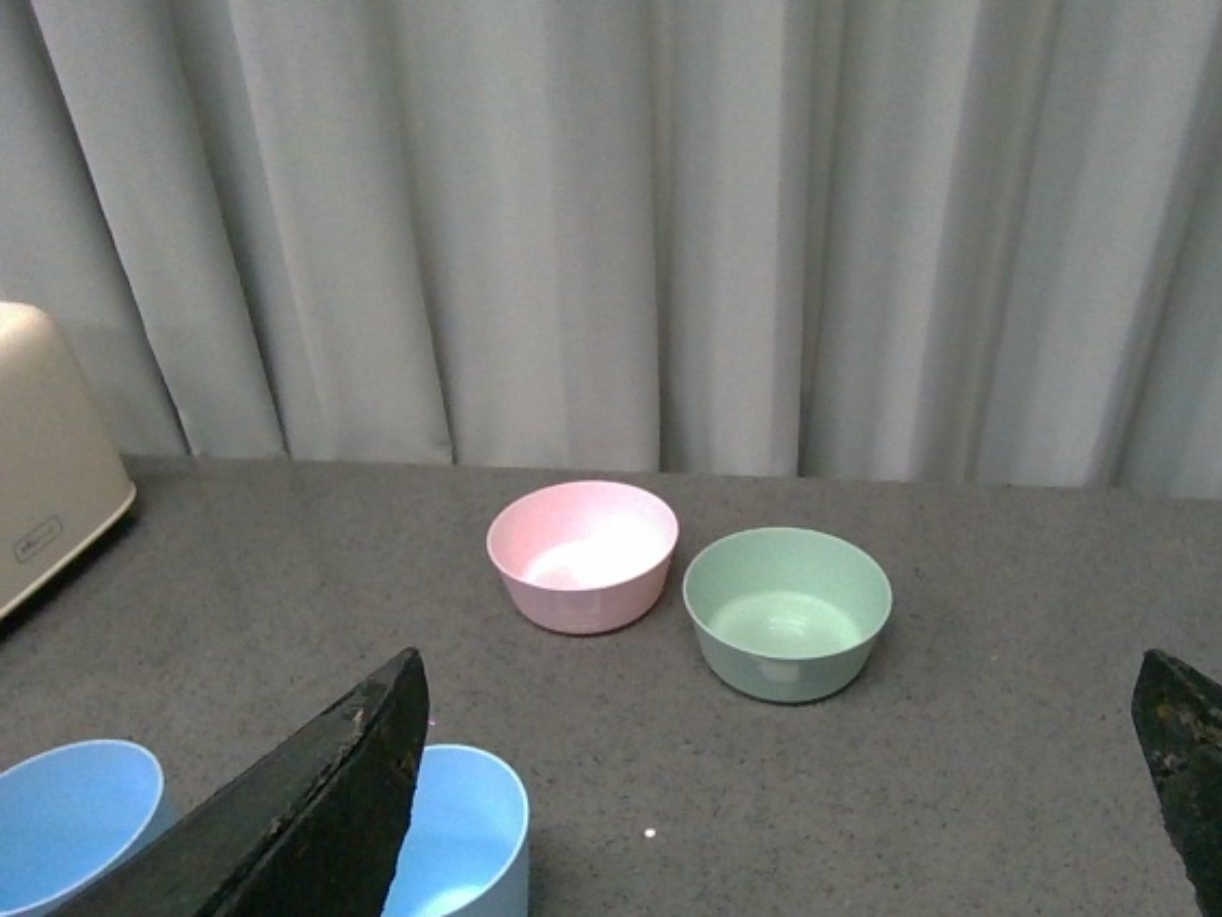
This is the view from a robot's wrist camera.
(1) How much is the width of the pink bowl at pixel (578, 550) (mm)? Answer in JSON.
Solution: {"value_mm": 115}
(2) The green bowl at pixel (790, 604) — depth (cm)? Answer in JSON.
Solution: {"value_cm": 54.4}
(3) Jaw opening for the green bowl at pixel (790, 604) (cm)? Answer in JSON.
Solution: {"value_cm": 11.4}
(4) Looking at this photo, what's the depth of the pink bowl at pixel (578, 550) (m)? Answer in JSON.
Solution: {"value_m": 0.600}
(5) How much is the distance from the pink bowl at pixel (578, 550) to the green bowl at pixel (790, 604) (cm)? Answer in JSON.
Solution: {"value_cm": 15.4}
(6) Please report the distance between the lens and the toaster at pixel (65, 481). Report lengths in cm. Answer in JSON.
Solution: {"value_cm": 56.9}
